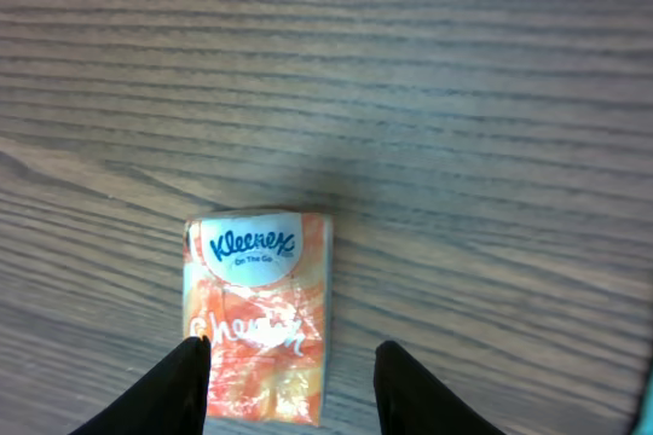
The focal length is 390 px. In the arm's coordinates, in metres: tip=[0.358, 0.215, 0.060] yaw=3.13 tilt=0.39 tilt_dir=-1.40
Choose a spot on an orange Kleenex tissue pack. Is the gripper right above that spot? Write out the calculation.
Orange Kleenex tissue pack: at (256, 253)
Where the gripper would land: (304, 310)
Error right in the picture ≈ -0.016 m
Error up in the picture ≈ 0.020 m
Picture right, in the arm's axes = (cos(yaw), sin(yaw)) = (cos(3.13), sin(3.13)) = (-1.000, 0.012)
Picture up, in the arm's axes = (-sin(yaw), cos(yaw)) = (-0.012, -1.000)
Move = error right · picture right + error up · picture up = -0.016 · (-1.000, 0.012) + 0.020 · (-0.012, -1.000) = (0.016, -0.020) m
Goal = tip + move = (0.358, 0.215) + (0.016, -0.020) = (0.374, 0.195) m
Distance to move = √(0.016² + (-0.020)²) = 0.026 m
Lined up (within 0.02 m)? 0.026 ≥ 0.02, so no
